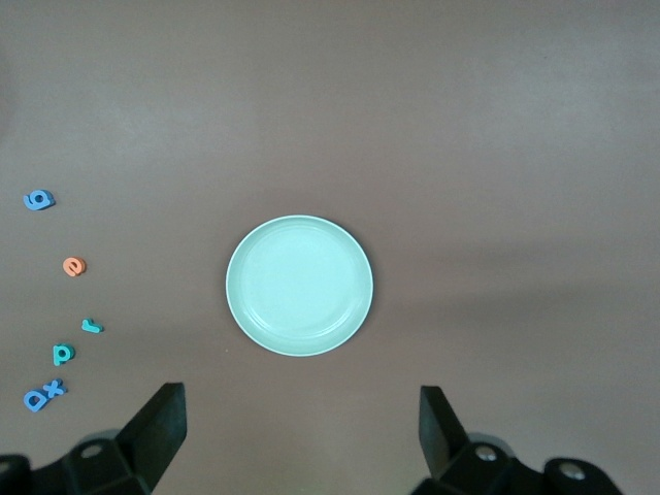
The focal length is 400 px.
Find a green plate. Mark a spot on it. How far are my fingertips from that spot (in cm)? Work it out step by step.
Where the fingertips would meet: at (306, 394), depth ≈ 16.4 cm
Green plate: at (298, 285), depth ≈ 56.0 cm
Forward = object depth − fingertip depth = 56.0 − 16.4 = 39.6 cm
Right of the fingertips ≈ -3.7 cm
Down from the fingertips ≈ -0.9 cm
Total distance = √(forward² + right² + down²) = √(39.6² + (-3.7)² + (-0.9)²) = 39.8 cm
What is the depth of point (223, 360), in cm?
58.6
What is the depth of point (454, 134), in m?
0.524
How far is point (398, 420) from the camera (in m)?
0.602
